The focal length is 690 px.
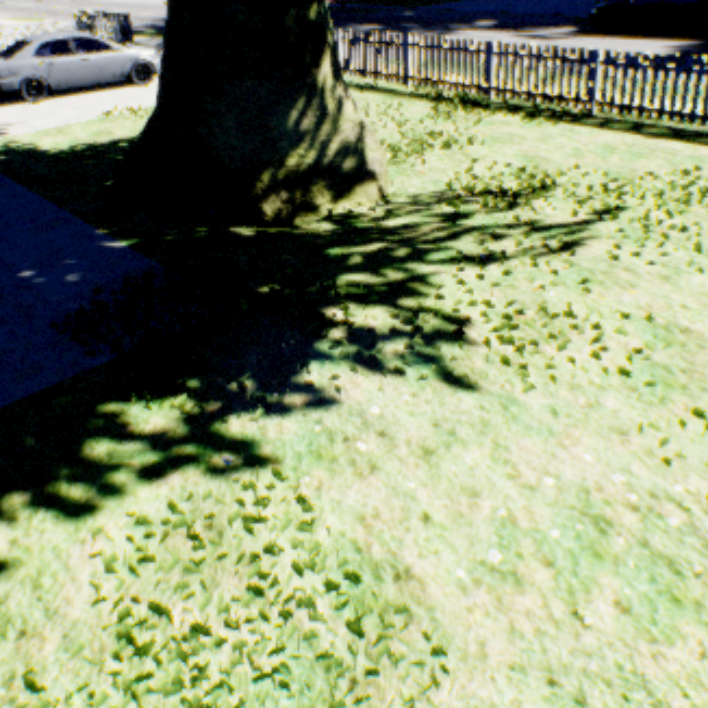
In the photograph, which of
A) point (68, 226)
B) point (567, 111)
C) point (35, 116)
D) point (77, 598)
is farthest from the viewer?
point (35, 116)

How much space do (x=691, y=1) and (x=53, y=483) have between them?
2449cm

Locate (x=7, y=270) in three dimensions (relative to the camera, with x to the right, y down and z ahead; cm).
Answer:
(-436, -108, 839)

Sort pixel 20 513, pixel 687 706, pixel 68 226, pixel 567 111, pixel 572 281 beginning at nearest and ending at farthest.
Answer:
pixel 687 706
pixel 20 513
pixel 572 281
pixel 68 226
pixel 567 111

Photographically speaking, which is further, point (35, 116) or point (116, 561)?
point (35, 116)

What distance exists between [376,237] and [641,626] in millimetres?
5693

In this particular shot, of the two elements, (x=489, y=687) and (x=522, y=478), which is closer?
(x=489, y=687)

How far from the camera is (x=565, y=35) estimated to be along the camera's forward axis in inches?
931

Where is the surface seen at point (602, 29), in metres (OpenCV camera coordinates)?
(8.86, -11.71, 23.83)

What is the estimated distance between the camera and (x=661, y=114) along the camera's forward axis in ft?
42.9

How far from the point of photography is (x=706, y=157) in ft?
37.4

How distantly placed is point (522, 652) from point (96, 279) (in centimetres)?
614

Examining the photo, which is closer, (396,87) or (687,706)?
(687,706)

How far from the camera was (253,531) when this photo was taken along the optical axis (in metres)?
4.83

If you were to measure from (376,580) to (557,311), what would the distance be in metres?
3.79

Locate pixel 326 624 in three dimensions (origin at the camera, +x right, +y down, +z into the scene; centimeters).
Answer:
(-18, 149, 431)

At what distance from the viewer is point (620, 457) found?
5.45 m

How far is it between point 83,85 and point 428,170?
11.5 metres

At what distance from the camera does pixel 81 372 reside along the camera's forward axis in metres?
6.48

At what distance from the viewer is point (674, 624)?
432 centimetres

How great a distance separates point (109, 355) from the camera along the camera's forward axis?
671 cm

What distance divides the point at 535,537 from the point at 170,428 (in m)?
2.88

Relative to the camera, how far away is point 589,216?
9394 mm
